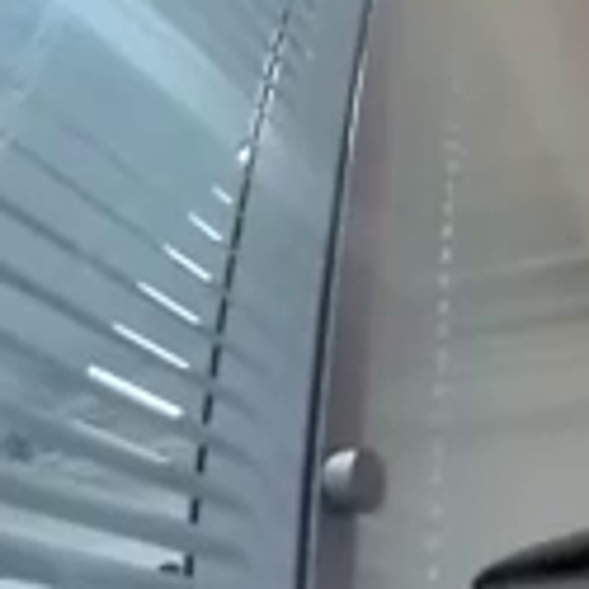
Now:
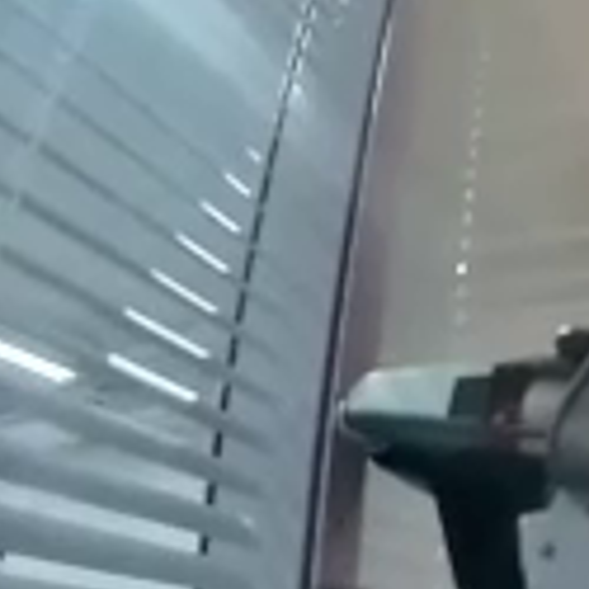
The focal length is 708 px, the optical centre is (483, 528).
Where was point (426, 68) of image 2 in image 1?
[399, 100]
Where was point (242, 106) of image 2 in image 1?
[210, 142]
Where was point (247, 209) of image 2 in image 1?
[218, 255]
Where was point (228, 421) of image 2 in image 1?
[204, 485]
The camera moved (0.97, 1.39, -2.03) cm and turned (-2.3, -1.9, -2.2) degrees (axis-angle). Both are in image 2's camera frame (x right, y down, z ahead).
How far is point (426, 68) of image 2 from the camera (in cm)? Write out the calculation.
Same point in image 1: (399, 100)
Lens distortion: too large to triangulate
Depth by eye ≈ 46.2 cm
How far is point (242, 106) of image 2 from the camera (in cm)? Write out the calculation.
Same point in image 1: (210, 142)
Lens distortion: too large to triangulate
Depth by eye ≈ 31.6 cm
